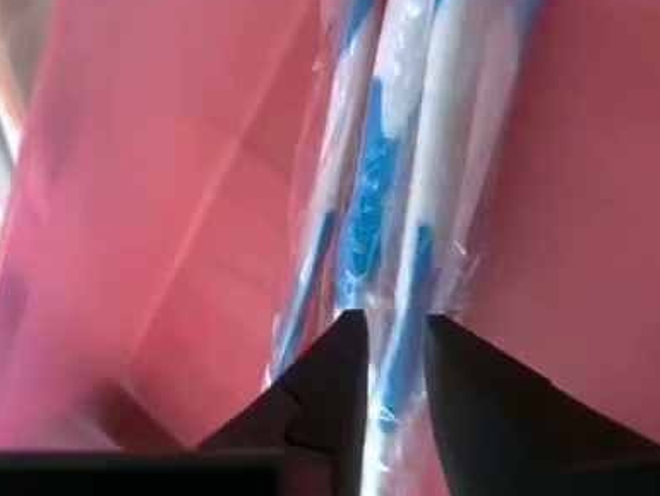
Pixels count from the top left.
Input: If you measured from the camera, would point x=498, y=333 or the blue-and-white wrapped toothbrush seen at x=432, y=182 be closer?
Output: The blue-and-white wrapped toothbrush seen at x=432, y=182.
Input: Point x=33, y=131 farther than point x=419, y=361 by, in millimeters?
Output: About 38mm.
Input: Give me the direct distance from point x=369, y=208 to the blue-and-white wrapped toothbrush seen at x=432, y=182. [millimeters]
Output: About 15mm.
Input: Which is at less depth: point x=369, y=208 or point x=462, y=471?
Output: Point x=462, y=471.
Input: Depth estimate for point x=642, y=234, please. [millimeters]
Output: About 122mm.
